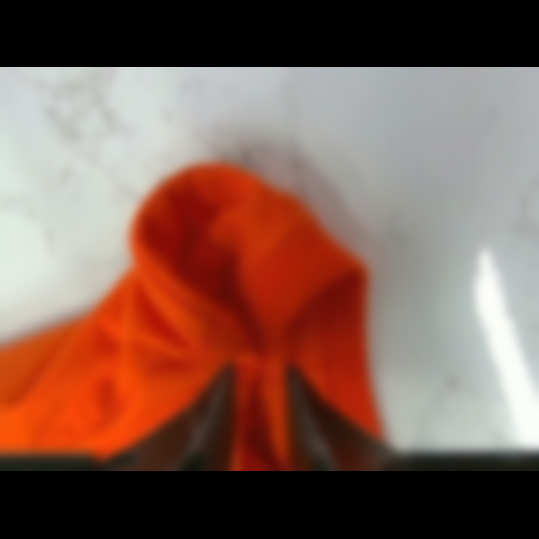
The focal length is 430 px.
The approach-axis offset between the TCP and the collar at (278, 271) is 0.02 m.
